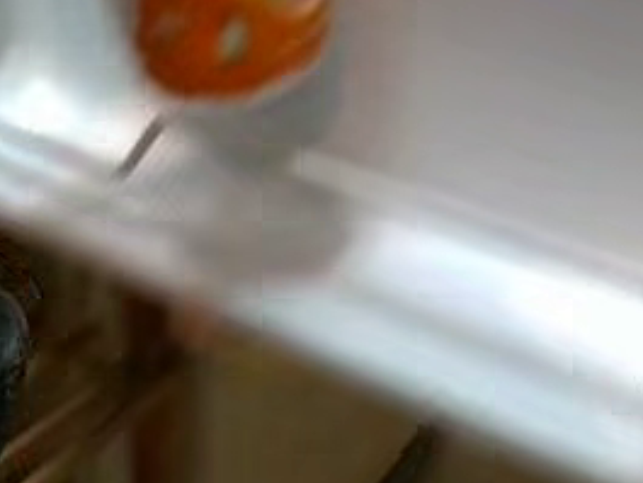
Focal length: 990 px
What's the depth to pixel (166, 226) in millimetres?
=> 314
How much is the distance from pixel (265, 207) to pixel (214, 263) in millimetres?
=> 28
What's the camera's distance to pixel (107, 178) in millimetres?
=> 335
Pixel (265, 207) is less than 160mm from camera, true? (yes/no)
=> No.
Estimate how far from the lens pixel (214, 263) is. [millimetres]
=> 300
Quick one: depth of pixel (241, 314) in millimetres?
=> 289
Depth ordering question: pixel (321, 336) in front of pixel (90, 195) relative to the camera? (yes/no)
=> Yes.
